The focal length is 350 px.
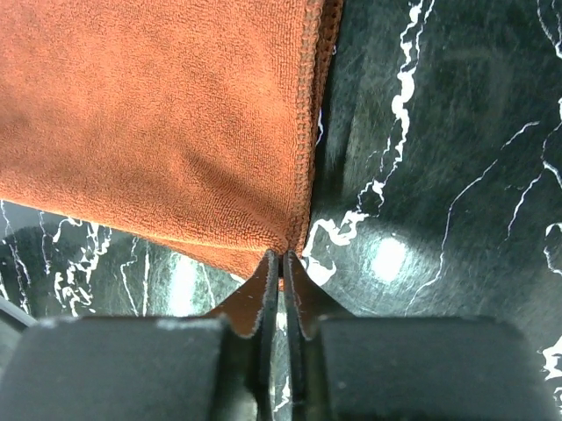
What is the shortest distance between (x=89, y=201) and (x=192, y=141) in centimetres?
7.6

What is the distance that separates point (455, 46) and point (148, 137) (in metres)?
0.159

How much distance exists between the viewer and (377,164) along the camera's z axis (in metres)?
0.157

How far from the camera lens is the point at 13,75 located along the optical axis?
0.228 m

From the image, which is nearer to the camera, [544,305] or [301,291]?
[301,291]

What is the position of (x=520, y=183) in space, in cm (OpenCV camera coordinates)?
(9.4, -1.2, 13.5)

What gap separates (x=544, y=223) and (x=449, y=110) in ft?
0.194

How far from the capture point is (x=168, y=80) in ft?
0.608

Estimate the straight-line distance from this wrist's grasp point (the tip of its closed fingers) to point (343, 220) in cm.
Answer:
4.3

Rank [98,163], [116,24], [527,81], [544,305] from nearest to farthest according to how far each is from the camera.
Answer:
[527,81] → [544,305] → [116,24] → [98,163]

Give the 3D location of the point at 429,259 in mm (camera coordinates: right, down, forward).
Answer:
(68, 21, 161)

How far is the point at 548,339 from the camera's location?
150 mm

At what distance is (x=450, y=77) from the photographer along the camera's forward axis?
0.134 metres

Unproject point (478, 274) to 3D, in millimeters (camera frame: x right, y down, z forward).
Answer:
(87, 27, 154)

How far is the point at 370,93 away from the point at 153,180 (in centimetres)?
12.3

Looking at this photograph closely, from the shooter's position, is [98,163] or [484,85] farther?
[98,163]

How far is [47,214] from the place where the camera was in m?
0.283

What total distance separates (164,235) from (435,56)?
15.3 cm

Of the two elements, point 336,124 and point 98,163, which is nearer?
point 336,124

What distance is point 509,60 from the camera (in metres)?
0.125

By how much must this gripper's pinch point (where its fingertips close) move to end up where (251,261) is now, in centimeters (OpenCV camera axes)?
(-1.6, 0.7, 4.0)

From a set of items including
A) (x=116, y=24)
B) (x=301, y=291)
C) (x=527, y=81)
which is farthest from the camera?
(x=116, y=24)

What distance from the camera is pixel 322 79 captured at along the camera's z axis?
15.2 cm

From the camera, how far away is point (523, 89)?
0.412ft

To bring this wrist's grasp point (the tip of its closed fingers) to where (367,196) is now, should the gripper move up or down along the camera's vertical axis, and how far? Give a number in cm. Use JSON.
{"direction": "up", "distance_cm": 2.8}

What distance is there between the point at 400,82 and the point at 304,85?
40 mm

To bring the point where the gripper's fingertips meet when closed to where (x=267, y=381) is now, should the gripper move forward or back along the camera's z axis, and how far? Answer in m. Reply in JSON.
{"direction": "back", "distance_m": 0.093}
